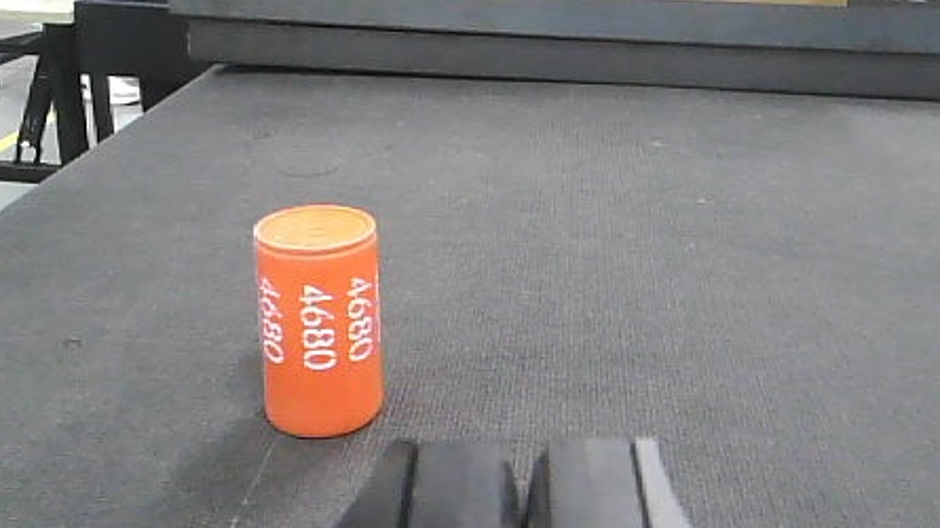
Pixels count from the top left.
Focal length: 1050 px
For my lab report, what is the width of the orange cylinder?
(A) 0.09 m
(B) 0.01 m
(C) 0.02 m
(D) 0.04 m

D

How long is the orange cylinder, measured along its longest visible side?
(A) 0.09 m
(B) 0.16 m
(C) 0.05 m
(D) 0.03 m

A

How far back from the lens is the dark grey worktop?
(A) 1.16 m
(B) 0.25 m
(C) 0.54 m

C

